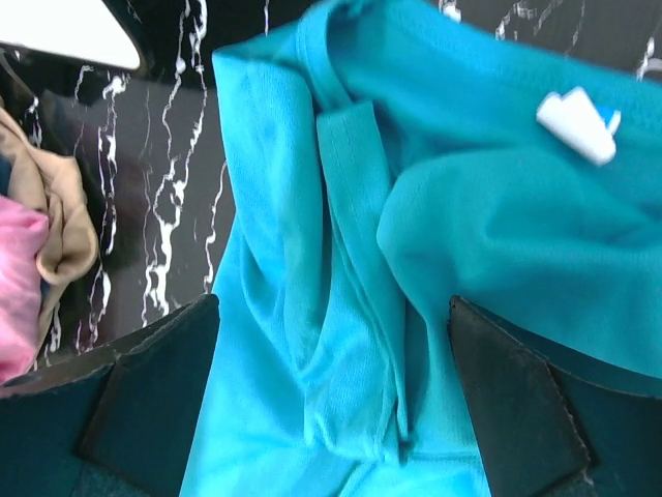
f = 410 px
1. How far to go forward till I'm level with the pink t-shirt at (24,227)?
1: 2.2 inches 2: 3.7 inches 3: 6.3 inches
2
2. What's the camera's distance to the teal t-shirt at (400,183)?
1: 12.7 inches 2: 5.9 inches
2
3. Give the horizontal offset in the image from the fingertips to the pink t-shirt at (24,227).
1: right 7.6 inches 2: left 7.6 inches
2
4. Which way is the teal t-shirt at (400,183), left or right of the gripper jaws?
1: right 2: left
1
